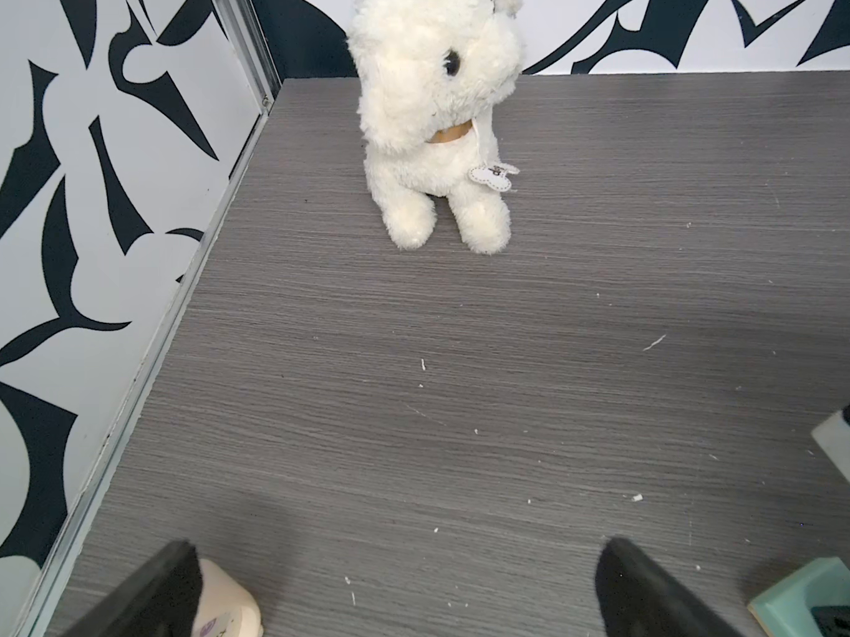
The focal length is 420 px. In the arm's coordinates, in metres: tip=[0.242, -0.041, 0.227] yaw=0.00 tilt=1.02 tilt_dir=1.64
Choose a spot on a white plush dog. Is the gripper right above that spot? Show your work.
White plush dog: at (434, 37)
Where the gripper would land: (428, 587)
Offset right in the image: about 0.024 m
Offset up in the image: about 0.261 m
Image right, in the arm's axes = (cos(yaw), sin(yaw)) = (cos(0.00), sin(0.00)) = (1.000, 0.000)
Image up, in the arm's axes = (-sin(yaw), cos(yaw)) = (0.000, 1.000)
Move = offset right * image right + offset up * image up = 0.024 * (1.000, 0.000) + 0.261 * (0.000, 1.000) = (0.024, 0.261) m
Target = tip + move = (0.242, -0.041) + (0.024, 0.261) = (0.266, 0.220) m
Distance to move = sqrt(0.024^2 + 0.261^2) = 0.262 m
Lined up (within 0.02 m)? 0.262 >= 0.02, so no
